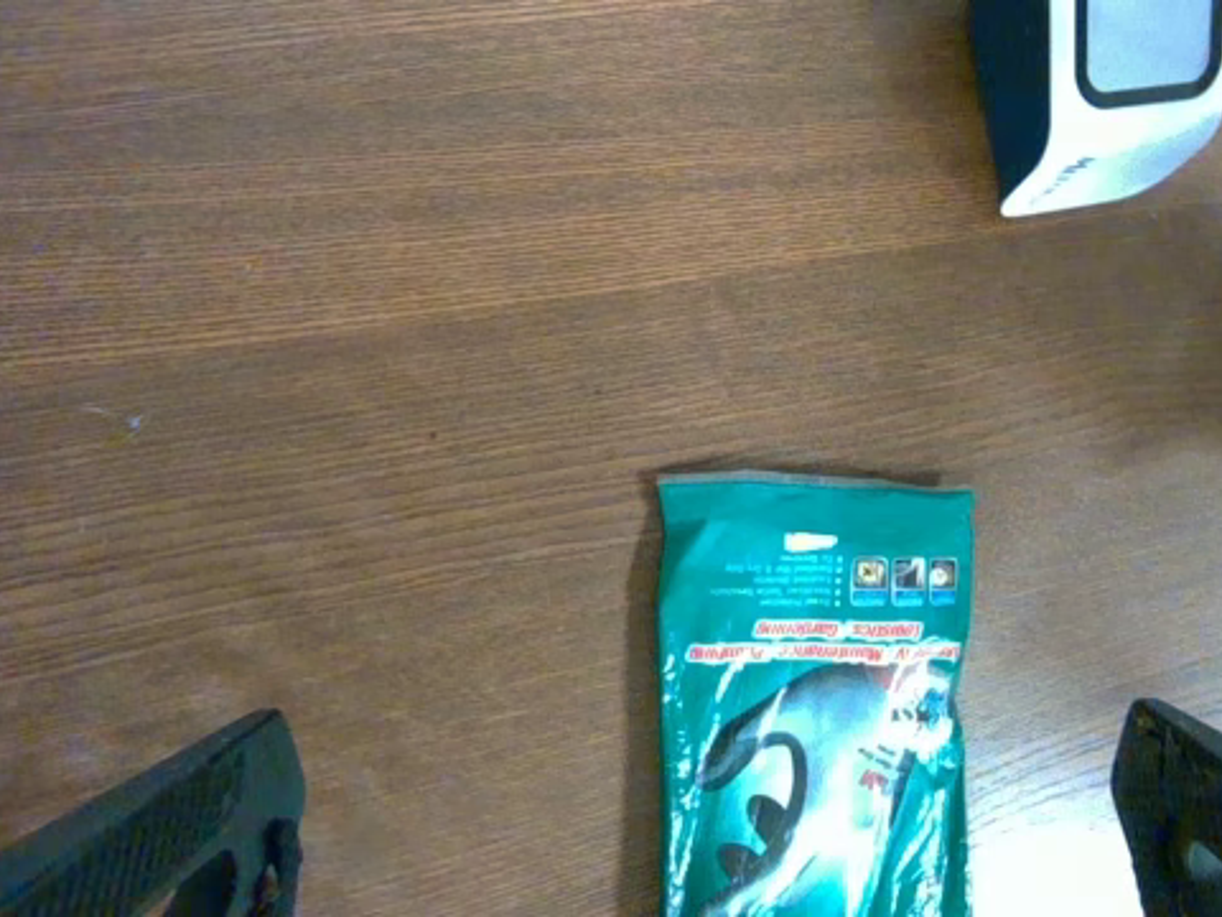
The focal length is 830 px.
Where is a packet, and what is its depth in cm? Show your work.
Position in the image: (815, 564)
Opposite edges: (663, 695), (953, 695)
Apparent size = 953 - 663 = 290 px
Actual size ≈ 12.4 cm
Distance from the camera = focal length · actual size / apparent size = 830 · 12.4 / 290 = 35.5 cm
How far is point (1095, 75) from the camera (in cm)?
32.7
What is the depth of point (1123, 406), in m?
0.402
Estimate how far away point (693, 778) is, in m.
0.329
